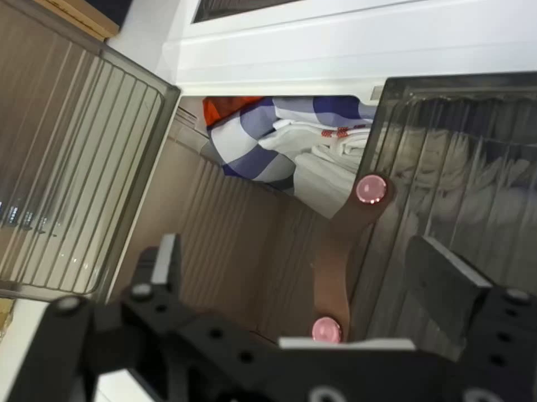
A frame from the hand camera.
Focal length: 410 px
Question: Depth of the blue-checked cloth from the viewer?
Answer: About 422 millimetres.

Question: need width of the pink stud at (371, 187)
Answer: About 15 millimetres.

